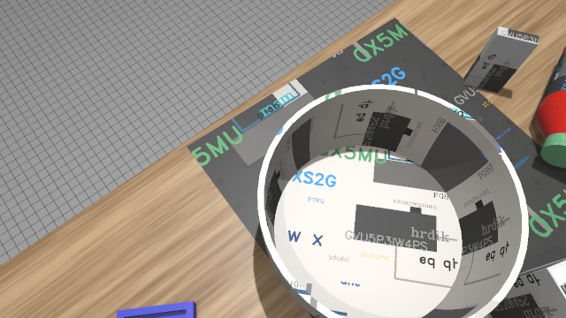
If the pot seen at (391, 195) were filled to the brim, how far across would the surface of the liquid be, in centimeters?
16.5
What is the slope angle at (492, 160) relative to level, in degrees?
90
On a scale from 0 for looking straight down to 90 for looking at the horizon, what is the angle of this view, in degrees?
25
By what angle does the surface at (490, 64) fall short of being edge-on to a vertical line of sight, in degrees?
0
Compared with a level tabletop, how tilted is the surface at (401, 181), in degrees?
0
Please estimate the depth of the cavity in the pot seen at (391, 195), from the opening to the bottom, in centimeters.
8.0
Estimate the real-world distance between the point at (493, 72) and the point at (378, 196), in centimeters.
16.3
